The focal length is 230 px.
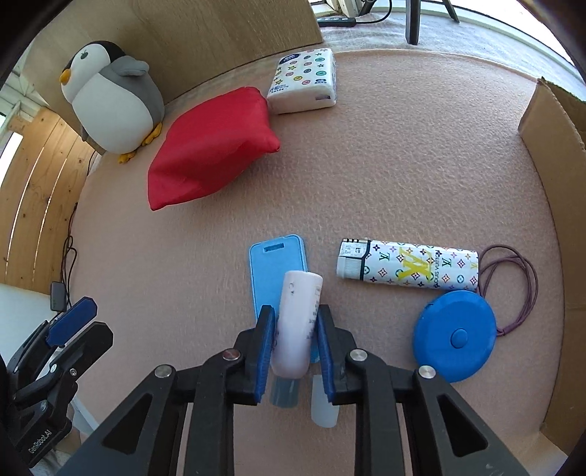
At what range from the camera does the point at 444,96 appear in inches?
4.89

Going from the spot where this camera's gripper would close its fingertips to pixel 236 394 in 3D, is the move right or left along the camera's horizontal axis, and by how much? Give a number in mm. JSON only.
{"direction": "left", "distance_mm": 21}

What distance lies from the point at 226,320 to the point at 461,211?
170 mm

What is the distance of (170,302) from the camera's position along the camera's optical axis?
0.563ft

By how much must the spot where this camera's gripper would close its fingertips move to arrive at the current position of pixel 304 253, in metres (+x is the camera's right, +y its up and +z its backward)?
(0.005, 0.038, -0.006)

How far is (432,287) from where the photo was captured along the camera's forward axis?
0.103 m

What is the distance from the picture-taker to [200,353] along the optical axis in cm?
15.1

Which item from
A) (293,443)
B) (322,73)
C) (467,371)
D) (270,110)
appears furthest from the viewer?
(270,110)

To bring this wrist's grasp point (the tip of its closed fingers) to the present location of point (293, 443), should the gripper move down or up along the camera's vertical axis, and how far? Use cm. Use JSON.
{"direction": "down", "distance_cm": 9.0}

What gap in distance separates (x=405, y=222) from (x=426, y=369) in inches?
3.34

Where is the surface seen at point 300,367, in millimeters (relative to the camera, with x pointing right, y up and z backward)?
(3, -57, -105)

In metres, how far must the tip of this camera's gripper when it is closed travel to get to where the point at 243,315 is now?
0.038

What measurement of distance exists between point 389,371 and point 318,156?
14.0 cm

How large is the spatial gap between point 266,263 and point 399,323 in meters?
0.086

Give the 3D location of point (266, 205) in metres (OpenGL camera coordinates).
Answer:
(-0.020, 0.035, -0.156)

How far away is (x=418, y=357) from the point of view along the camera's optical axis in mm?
94

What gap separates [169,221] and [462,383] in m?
0.262

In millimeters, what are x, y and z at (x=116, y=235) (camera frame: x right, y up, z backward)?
(-237, 26, -233)

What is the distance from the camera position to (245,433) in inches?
4.96

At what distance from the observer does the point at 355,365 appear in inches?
2.87

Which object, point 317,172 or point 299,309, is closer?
point 299,309

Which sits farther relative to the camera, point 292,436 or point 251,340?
point 292,436

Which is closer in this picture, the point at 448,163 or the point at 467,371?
the point at 467,371

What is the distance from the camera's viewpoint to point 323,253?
13.5 cm

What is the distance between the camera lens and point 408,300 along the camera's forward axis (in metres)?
0.112

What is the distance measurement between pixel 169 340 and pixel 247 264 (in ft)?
0.337

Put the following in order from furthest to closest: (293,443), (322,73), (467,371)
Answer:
1. (322,73)
2. (293,443)
3. (467,371)
